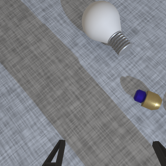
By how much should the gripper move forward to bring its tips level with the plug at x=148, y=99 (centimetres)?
7.6 centimetres

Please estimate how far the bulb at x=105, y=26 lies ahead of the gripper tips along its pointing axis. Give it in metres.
0.121 metres

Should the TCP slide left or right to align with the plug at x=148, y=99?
Right

